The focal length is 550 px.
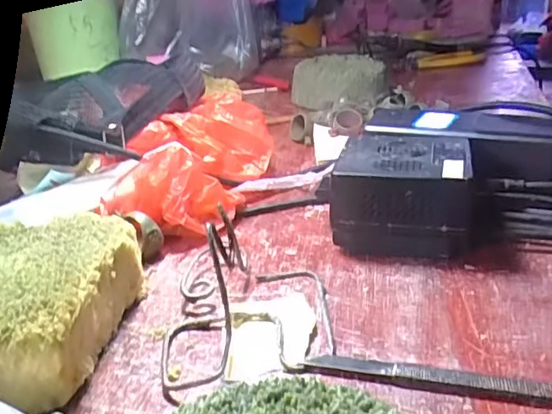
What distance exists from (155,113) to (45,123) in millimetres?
75

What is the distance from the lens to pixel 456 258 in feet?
1.00

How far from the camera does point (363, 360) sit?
0.24 meters

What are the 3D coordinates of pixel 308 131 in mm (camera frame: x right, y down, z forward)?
(30, -70, 511)

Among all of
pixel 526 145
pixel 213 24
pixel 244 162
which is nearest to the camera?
pixel 526 145

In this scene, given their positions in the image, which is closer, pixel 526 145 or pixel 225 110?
pixel 526 145

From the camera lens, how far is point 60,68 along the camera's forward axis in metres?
0.70

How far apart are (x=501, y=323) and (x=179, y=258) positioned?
0.588 ft

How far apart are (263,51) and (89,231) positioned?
667mm

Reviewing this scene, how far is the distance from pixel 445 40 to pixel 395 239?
27.47 inches

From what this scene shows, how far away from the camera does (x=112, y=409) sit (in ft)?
0.72

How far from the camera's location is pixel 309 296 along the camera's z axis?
285 millimetres

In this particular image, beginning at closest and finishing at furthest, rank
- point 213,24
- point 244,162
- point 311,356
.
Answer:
point 311,356 → point 244,162 → point 213,24

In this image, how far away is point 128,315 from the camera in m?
0.28

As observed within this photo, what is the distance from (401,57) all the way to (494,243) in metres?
0.56

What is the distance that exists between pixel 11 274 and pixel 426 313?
0.19m

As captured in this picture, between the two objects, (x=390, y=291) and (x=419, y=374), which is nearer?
(x=419, y=374)

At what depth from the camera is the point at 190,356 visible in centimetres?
24.8

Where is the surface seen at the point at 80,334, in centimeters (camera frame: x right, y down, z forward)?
(-7.9, 5.1, 22.3)

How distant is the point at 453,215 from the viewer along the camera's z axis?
0.975 ft

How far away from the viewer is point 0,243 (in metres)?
0.27

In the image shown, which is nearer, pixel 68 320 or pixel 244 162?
pixel 68 320

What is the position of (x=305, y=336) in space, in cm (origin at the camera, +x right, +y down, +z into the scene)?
(1.3, 5.9, 25.3)
